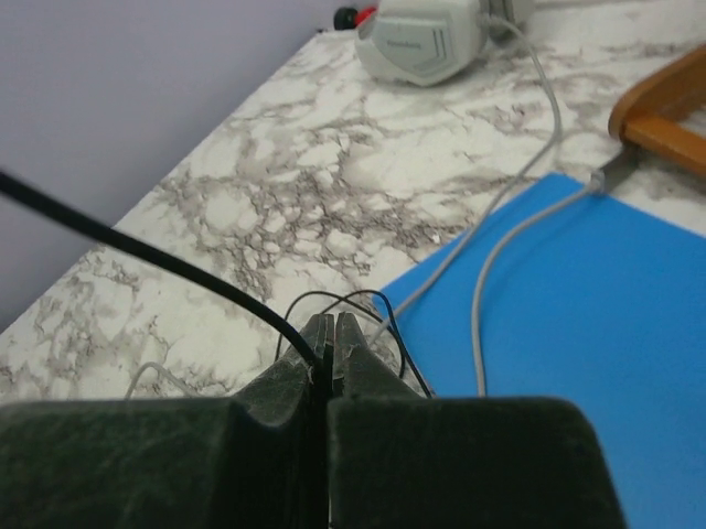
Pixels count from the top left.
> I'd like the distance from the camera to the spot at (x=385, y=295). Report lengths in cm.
30.1 centimeters
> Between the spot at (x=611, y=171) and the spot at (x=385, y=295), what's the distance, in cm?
16.3 centimeters
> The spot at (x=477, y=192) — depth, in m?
0.329 meters
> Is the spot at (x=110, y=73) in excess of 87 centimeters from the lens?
no
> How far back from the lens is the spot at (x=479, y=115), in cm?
38.7 centimeters
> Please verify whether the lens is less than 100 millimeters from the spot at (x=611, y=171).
no
